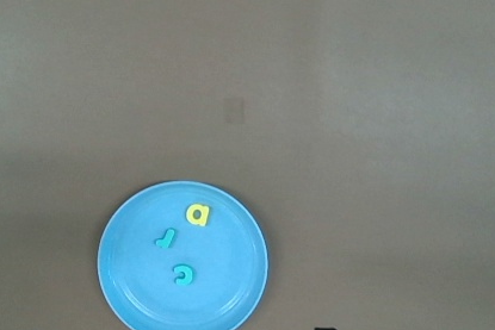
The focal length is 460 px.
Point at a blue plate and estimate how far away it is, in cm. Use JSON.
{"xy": [183, 248], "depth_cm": 55.5}
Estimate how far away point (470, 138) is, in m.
0.547
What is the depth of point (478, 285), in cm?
56.7
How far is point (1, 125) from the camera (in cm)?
54.3
